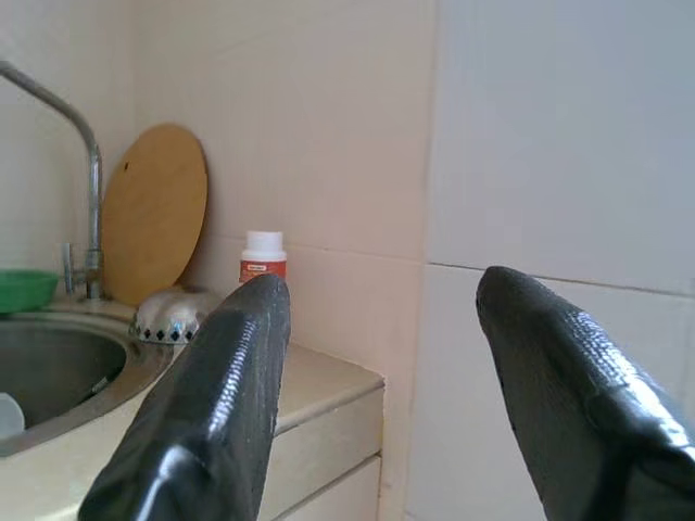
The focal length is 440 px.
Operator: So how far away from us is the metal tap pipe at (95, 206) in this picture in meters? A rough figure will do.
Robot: About 0.67 m.
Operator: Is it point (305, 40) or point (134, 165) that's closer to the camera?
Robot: Point (305, 40).
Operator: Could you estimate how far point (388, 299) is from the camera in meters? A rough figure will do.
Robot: About 0.44 m.
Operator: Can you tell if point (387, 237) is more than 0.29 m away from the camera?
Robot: Yes.
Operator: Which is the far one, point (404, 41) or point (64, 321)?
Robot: Point (64, 321).
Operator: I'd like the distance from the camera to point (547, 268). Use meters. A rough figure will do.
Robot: About 0.34 m.
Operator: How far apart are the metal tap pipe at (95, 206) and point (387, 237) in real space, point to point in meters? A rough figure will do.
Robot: About 0.48 m.
